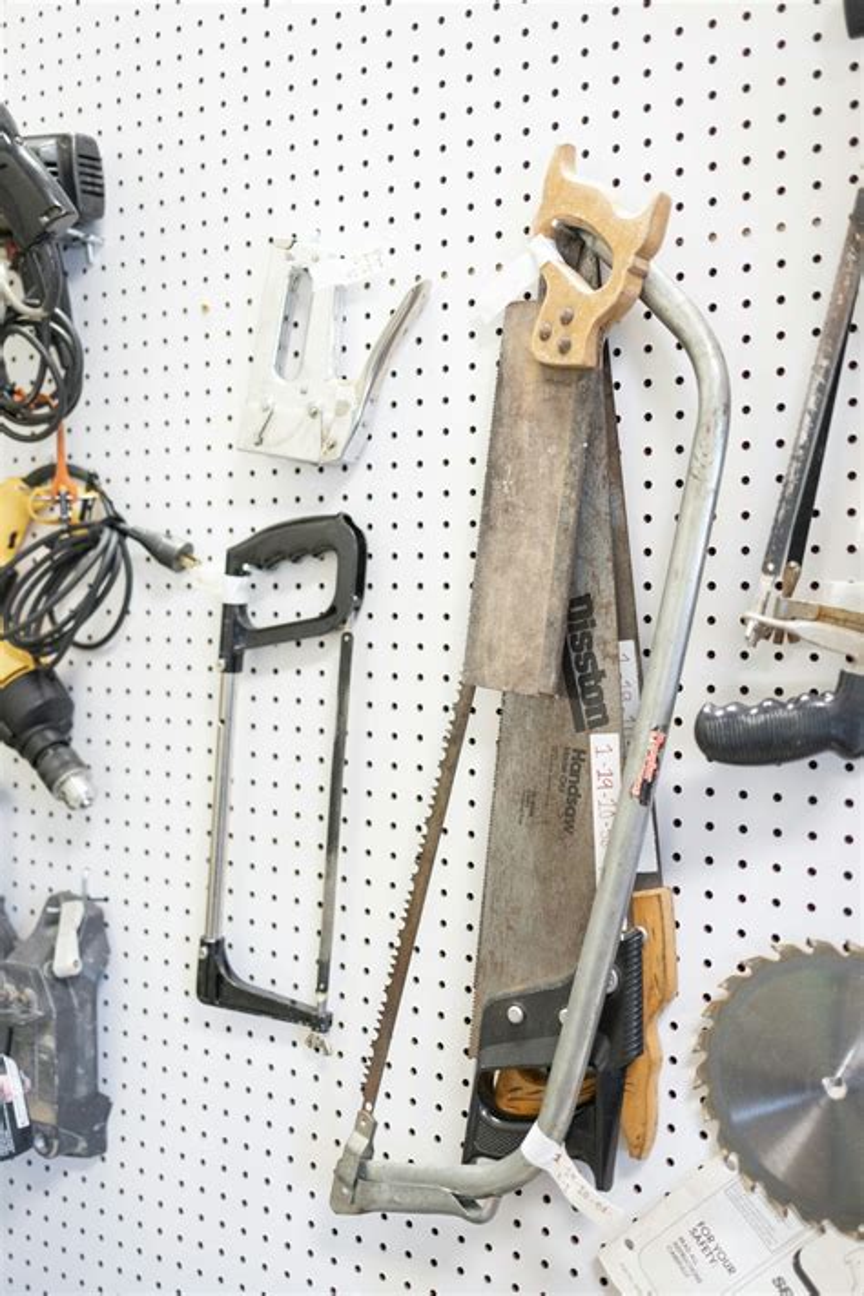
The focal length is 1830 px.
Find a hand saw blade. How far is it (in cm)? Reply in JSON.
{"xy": [558, 771], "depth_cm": 128.1}
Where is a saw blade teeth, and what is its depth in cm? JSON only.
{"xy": [416, 890], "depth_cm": 136.0}
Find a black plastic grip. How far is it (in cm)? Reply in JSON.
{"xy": [540, 1052], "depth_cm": 126.1}
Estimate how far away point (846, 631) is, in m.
1.16
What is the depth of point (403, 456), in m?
1.40
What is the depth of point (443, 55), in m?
1.35
